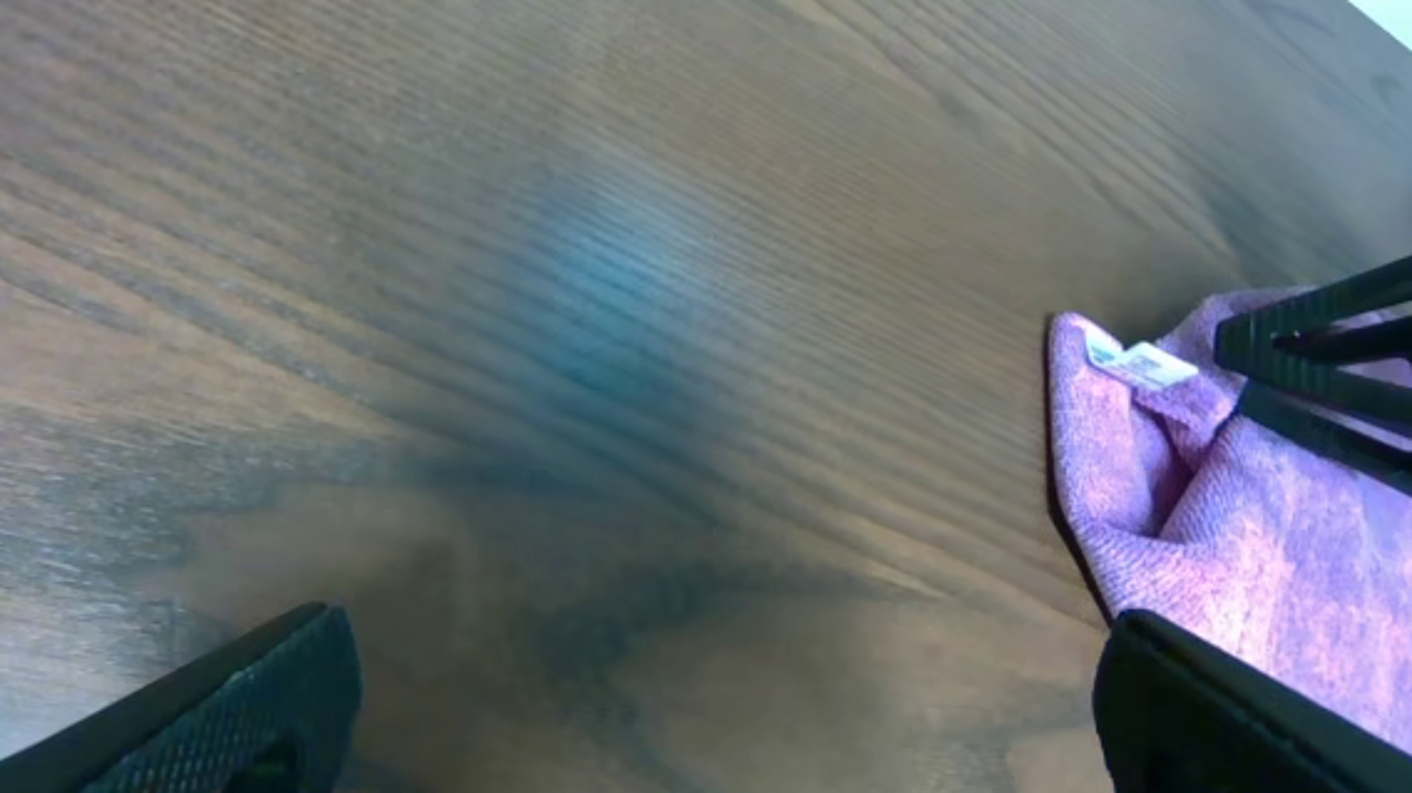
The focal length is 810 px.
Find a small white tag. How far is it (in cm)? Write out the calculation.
Position in the image: (1147, 369)
Edge pixels: (1087, 352), (1191, 377)
Apparent size = √((1191 − 1087)² + (377 − 352)²) = 107 px
True size ≈ 3.6 cm
Depth = focal length × true size ÷ apparent size = 810 × 3.6 ÷ 107 = 27.3 cm
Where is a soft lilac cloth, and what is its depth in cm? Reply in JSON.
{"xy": [1241, 535], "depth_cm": 25.8}
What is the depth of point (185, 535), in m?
0.148
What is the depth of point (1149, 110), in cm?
37.6
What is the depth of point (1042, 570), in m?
0.240
